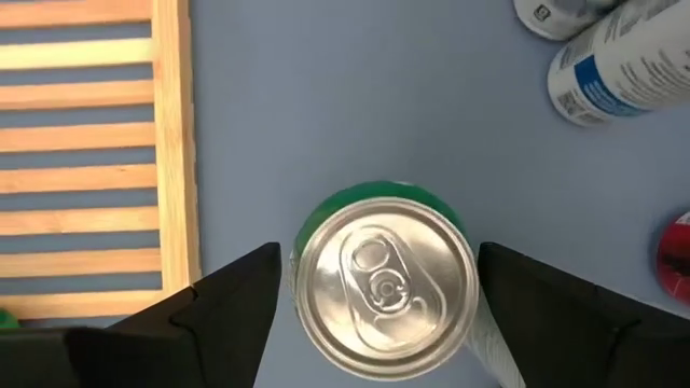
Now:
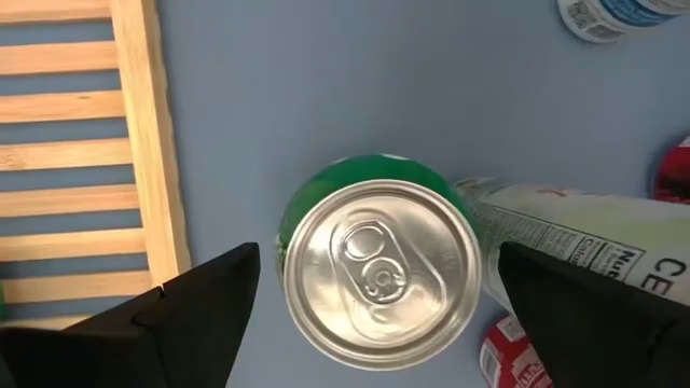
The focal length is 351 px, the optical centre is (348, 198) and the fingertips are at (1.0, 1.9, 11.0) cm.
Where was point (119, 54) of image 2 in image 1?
[156, 133]
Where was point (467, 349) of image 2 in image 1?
out of view
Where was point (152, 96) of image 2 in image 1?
[182, 169]
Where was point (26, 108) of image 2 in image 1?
[71, 178]
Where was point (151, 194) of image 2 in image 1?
[173, 257]
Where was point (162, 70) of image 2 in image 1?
[192, 147]
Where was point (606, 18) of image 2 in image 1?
[592, 109]
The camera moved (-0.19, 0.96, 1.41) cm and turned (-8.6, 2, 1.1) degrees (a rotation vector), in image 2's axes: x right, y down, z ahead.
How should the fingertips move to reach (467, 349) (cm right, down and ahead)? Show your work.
Same point in image 1: out of view, so can't triangulate
Depth by eye ≈ 23.3 cm
Right of the camera ≈ 8.0 cm
Down from the camera ≈ 10.2 cm
From the fingertips = (right, down, depth) - fingertips = (8.0, 10.2, 23.3) - (1.0, 1.9, 11.0) = (7.0, 8.3, 12.3) cm
Would closing now pinch that exact spot? no
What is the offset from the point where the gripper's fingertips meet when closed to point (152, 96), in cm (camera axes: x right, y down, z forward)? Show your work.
Same point in image 1: (182, 169)
Lens distortion: small, but there's too little parallax to triangulate reliably
Depth by eye ≈ 18.8 cm
Right of the camera = (x - centre x) × depth / focal length = (152 - 348) × 18.8 / 351 = -10.5 cm
Down from the camera = (y - centre y) × depth / focal length = (96 - 198) × 18.8 / 351 = -5.5 cm
From the fingertips = (right, down, depth) - fingertips = (-10.5, -5.5, 18.8) - (1.0, 1.9, 11.0) = (-11.5, -7.4, 7.8) cm
Would closing now pinch that exact spot? no
